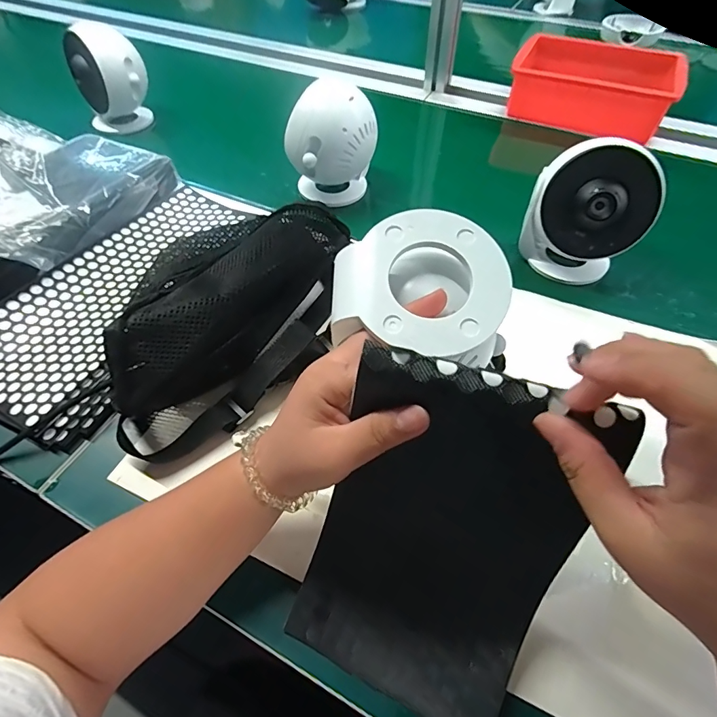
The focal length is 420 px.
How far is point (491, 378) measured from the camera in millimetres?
200

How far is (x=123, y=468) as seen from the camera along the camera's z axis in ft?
1.12

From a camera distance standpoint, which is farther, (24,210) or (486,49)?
(486,49)

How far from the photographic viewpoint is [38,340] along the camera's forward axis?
40.6cm

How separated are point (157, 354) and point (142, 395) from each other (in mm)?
33

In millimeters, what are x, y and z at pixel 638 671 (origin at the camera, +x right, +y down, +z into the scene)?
(174, 195, 263)

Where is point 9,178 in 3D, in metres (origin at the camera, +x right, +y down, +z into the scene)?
(-0.394, -0.203, 0.478)

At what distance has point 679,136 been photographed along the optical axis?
0.67m

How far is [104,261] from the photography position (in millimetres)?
463

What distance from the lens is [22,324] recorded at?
409mm

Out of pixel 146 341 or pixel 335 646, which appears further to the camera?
pixel 146 341

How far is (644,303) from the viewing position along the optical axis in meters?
0.47

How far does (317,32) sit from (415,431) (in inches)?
47.90

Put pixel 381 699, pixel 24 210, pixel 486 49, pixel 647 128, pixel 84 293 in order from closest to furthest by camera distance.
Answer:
pixel 381 699
pixel 84 293
pixel 24 210
pixel 647 128
pixel 486 49

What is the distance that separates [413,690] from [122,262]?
1.564 ft

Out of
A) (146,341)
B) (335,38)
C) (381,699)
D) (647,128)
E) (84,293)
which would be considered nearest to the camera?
(381,699)

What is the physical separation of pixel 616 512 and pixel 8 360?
1.572 feet

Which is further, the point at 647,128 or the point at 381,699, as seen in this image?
the point at 647,128

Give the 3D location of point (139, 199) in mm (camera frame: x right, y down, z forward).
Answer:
(-263, -190, 509)

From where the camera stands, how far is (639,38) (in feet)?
2.85

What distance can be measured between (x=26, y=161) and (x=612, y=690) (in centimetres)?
71.4

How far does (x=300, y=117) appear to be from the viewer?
48.2cm

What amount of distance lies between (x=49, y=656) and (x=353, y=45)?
1287mm
